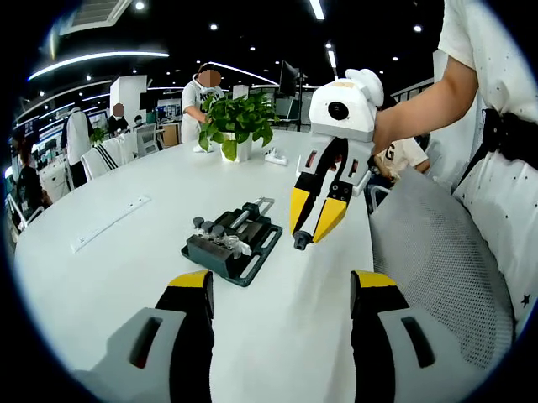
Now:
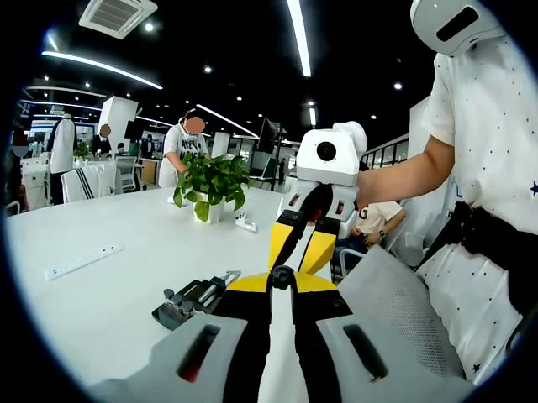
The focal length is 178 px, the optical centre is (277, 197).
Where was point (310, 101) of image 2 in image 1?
[328, 43]
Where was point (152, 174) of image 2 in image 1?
[174, 136]
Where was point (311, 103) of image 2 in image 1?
[329, 46]
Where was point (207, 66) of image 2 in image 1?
[212, 24]
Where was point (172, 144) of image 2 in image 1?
[190, 99]
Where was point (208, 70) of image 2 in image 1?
[213, 27]
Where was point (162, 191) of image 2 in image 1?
[186, 144]
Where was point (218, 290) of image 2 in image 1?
[251, 215]
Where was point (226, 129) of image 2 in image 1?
[244, 81]
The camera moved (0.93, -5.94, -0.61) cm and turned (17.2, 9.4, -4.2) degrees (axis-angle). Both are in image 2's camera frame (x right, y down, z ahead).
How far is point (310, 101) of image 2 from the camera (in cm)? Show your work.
Match in image 1: (328, 43)
Lens distortion: too large to triangulate
Depth by eye ≈ 358.5 cm
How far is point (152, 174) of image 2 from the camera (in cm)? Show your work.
Match in image 1: (174, 136)
Lens distortion: too large to triangulate
Depth by eye ≈ 367.5 cm
